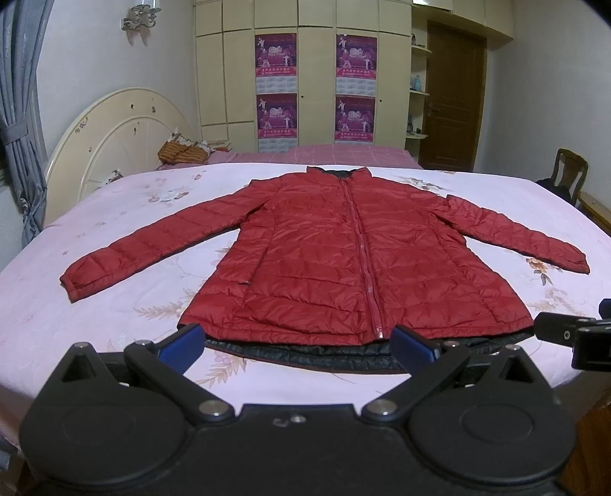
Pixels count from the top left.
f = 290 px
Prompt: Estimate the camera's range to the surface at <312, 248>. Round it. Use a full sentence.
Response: Relative to the camera, the surface at <312, 248> sits at a depth of 0.5 metres.

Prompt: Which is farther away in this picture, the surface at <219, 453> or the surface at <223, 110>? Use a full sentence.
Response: Between the surface at <219, 453> and the surface at <223, 110>, the object deeper in the scene is the surface at <223, 110>.

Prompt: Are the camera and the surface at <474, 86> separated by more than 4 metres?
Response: No.

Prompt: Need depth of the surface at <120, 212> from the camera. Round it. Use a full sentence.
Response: From where the picture was taken, the surface at <120, 212> is about 0.6 metres away.

